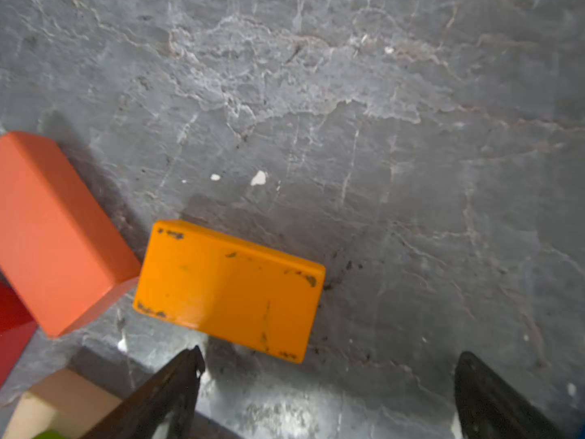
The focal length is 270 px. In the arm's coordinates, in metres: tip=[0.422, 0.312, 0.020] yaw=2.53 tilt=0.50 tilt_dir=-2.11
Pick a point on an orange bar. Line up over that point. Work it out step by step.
Orange bar: pixel (220, 285)
Where the gripper would land: (325, 355)
Offset right in the picture ≈ -0.033 m
Offset up in the picture ≈ 0.027 m
Picture right, in the arm's axes = (cos(yaw), sin(yaw)) = (cos(2.53), sin(2.53)) = (-0.819, 0.574)
Picture up, in the arm's axes = (-sin(yaw), cos(yaw)) = (-0.574, -0.819)
Move = offset right · picture right + offset up · picture up = -0.033 · (-0.819, 0.574) + 0.027 · (-0.574, -0.819) = (0.012, -0.041) m
New position = tip + move = (0.422, 0.312) + (0.012, -0.041) = (0.434, 0.271) m
Distance to move = √(0.012² + (-0.041)²) = 0.043 m
Lined up before moving (within 0.02 m)? 0.043 ≥ 0.02, so no
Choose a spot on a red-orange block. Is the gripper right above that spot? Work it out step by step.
Red-orange block: pixel (44, 229)
Where the gripper would land: (325, 355)
Offset right in the picture ≈ -0.089 m
Offset up in the picture ≈ 0.044 m
Picture right, in the arm's axes = (cos(yaw), sin(yaw)) = (cos(2.53), sin(2.53)) = (-0.819, 0.574)
Picture up, in the arm's axes = (-sin(yaw), cos(yaw)) = (-0.574, -0.819)
Move = offset right · picture right + offset up · picture up = -0.089 · (-0.819, 0.574) + 0.044 · (-0.574, -0.819) = (0.048, -0.087) m
New position = tip + move = (0.422, 0.312) + (0.048, -0.087) = (0.470, 0.225) m
Distance to move = √(0.048² + (-0.087)²) = 0.099 m
Lined up (within 0.02 m)? 0.099 ≥ 0.02, so no
